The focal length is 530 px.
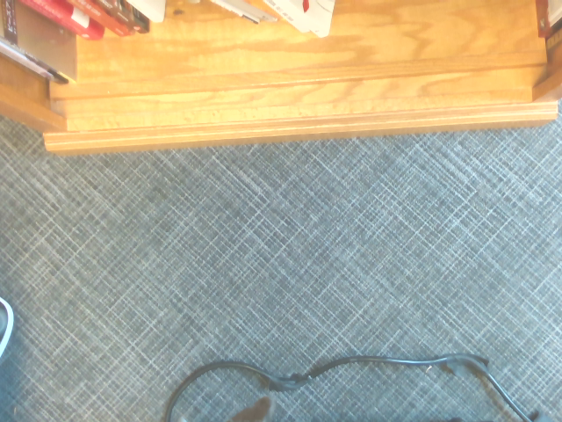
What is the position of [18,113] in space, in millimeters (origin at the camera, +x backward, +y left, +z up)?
(-822, 403, 141)

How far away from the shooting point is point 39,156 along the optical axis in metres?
1.011

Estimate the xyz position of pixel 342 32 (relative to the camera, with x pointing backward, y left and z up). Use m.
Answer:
(-0.920, -0.103, 0.299)

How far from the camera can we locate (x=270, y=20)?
91.3 centimetres

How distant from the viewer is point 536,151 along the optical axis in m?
0.958

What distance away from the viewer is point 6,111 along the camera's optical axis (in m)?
0.805

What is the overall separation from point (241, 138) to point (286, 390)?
46.3 cm

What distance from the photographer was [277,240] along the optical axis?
97.8cm

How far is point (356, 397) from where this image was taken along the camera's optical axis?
0.949 metres

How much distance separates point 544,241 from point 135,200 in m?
0.744

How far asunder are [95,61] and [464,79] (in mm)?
639

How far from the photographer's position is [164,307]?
0.975 metres

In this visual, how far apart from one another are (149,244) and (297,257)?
273 mm

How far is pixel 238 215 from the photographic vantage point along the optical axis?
991mm
